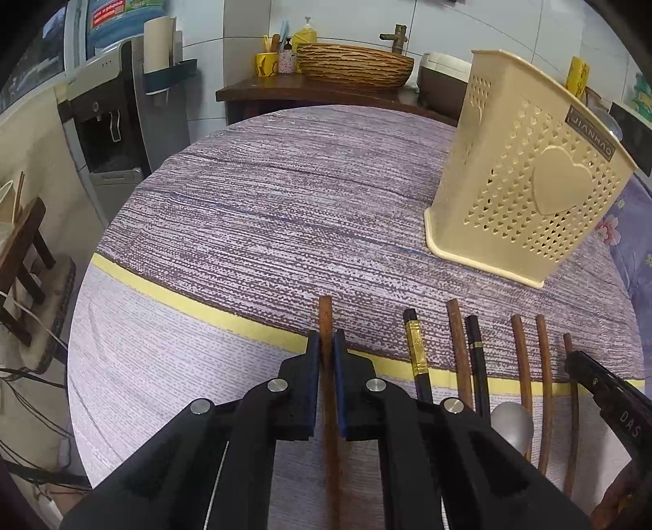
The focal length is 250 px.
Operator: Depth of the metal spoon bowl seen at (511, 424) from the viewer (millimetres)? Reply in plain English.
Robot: 95 mm, roughly.
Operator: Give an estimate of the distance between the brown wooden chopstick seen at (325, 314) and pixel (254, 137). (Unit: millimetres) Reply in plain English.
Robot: Close to 257 mm.
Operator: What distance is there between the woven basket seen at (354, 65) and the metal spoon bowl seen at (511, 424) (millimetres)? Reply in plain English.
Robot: About 757 mm apart.
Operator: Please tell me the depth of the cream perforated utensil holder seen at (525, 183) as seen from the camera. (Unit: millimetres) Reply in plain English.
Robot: The cream perforated utensil holder seen at (525, 183) sits about 110 mm away.
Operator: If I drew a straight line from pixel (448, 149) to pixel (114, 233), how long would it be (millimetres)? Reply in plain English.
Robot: About 448 mm, straight-line.
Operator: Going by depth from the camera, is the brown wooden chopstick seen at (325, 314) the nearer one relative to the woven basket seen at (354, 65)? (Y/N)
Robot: Y
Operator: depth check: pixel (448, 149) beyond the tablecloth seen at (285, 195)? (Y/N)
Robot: Y
